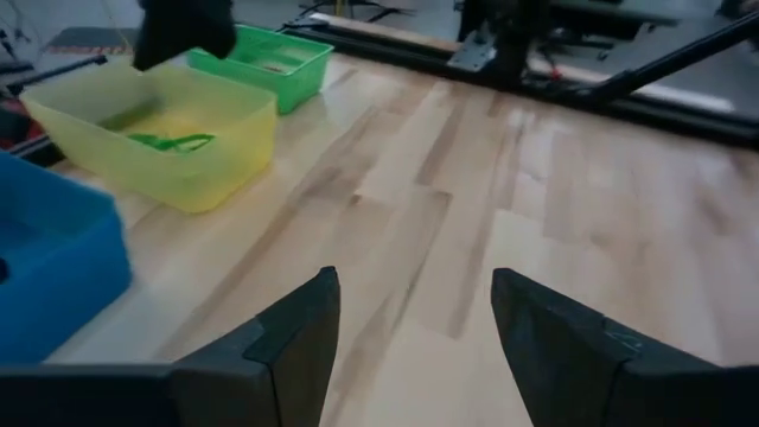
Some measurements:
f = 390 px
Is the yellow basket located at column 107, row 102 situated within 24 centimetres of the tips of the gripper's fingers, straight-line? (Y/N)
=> N.
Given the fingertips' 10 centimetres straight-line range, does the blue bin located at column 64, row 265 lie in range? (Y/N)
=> N.
